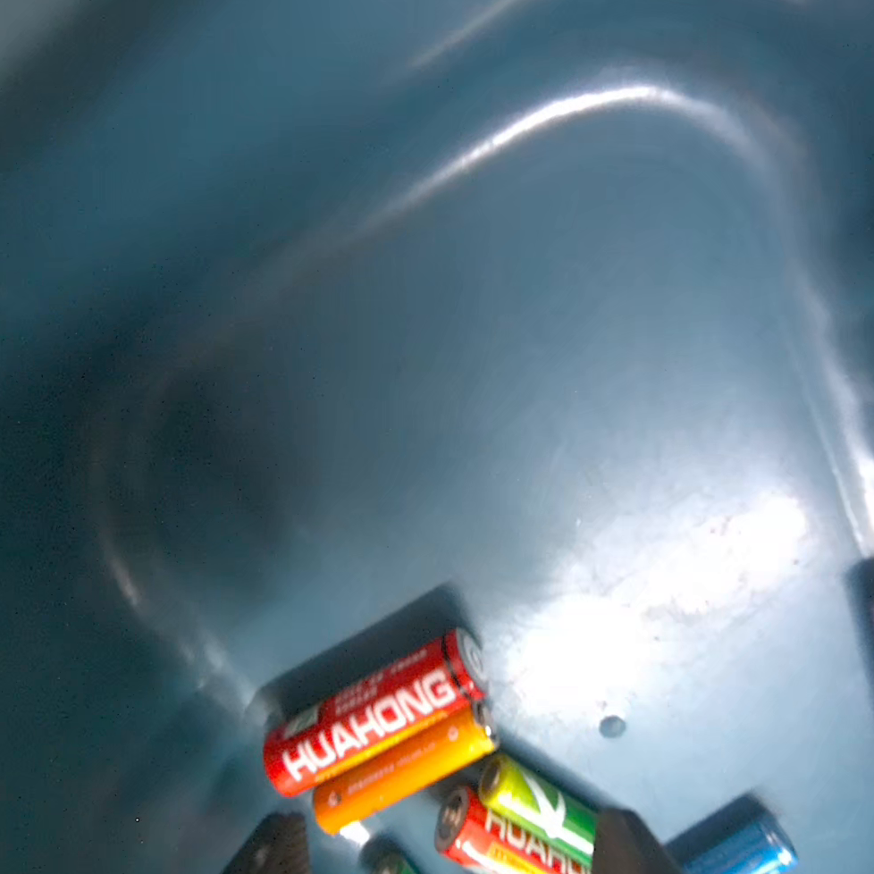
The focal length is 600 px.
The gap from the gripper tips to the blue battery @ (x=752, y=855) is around 83 mm.
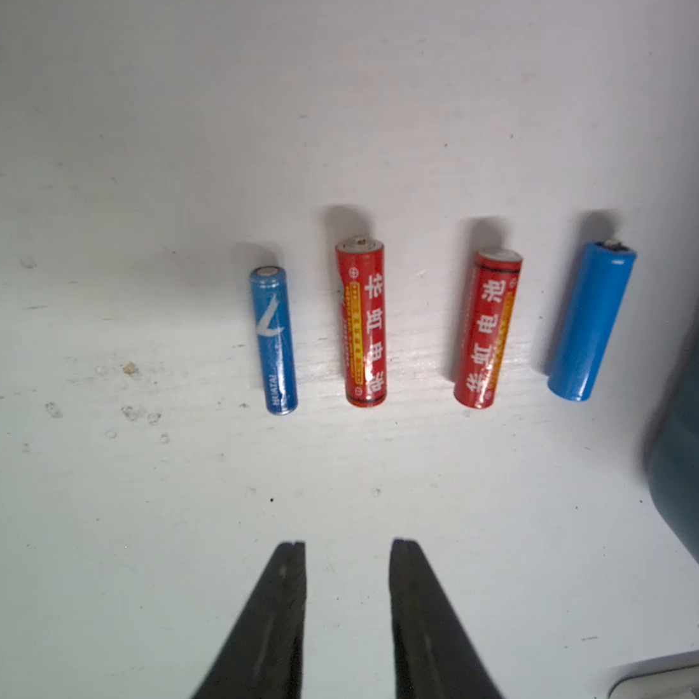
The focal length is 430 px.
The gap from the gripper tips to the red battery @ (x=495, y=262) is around 80 mm.
